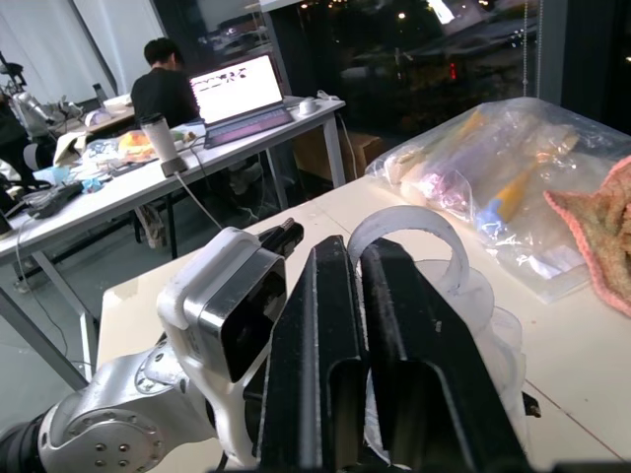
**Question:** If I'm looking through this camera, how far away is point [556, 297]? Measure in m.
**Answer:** 0.397 m.

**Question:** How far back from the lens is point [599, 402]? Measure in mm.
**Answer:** 304 mm.

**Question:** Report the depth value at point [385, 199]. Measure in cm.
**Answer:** 65.9 cm.

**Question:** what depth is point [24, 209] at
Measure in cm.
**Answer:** 131.7 cm.

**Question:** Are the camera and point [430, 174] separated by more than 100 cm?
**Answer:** Nope.

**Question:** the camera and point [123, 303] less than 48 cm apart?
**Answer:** Nope.

